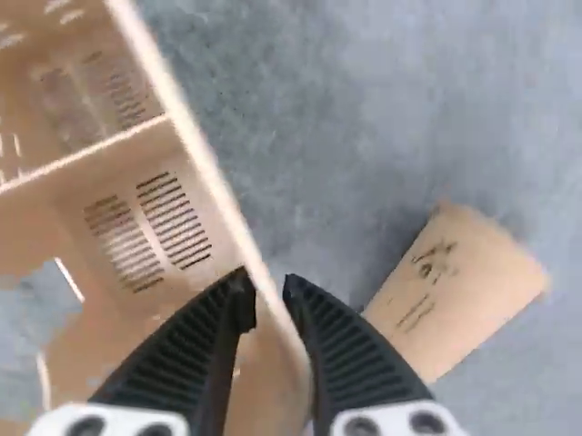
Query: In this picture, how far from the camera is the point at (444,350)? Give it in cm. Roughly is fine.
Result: Approximately 22 cm.
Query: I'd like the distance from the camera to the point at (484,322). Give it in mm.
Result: It's 214 mm away.
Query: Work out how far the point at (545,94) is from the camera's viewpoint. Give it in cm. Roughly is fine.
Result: I'd estimate 29 cm.
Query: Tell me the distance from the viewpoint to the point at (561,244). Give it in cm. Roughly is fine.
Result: Looks like 31 cm.
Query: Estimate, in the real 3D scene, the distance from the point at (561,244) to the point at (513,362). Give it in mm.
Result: I'd say 96 mm.
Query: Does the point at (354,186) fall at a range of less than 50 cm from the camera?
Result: yep
